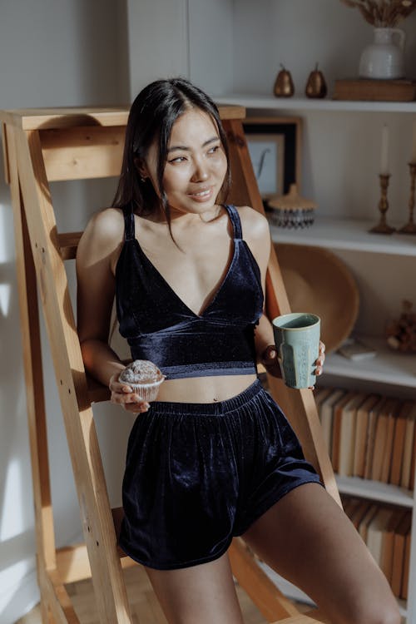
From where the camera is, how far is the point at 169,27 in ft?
6.87

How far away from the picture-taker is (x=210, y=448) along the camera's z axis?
145 cm

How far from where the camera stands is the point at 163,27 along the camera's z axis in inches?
82.4

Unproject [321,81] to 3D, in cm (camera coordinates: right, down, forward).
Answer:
(31, -64, 214)

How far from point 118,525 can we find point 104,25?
4.50 ft

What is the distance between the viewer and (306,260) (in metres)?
2.38

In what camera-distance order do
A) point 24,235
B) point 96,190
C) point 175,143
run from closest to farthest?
point 175,143 → point 24,235 → point 96,190

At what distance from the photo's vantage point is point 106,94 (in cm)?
221

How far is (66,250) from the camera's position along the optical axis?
1577 mm

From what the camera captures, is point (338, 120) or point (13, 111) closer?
point (13, 111)

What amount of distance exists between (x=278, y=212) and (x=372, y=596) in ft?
3.96

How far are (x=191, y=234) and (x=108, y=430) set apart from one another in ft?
3.67

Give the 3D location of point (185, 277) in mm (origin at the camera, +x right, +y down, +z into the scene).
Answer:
(-43, -68, 1529)

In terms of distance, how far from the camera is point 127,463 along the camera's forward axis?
1.50 metres

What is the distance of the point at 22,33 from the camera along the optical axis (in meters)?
1.92

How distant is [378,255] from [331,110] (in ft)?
1.49

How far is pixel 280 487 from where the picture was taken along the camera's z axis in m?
1.48

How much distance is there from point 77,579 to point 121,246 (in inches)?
36.9

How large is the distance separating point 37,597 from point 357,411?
1.11 metres

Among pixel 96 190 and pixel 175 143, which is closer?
pixel 175 143

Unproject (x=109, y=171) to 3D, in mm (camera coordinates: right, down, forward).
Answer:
(-224, -318, 1762)

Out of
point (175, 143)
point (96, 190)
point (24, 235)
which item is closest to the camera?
point (175, 143)

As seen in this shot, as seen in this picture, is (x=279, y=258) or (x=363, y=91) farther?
(x=279, y=258)
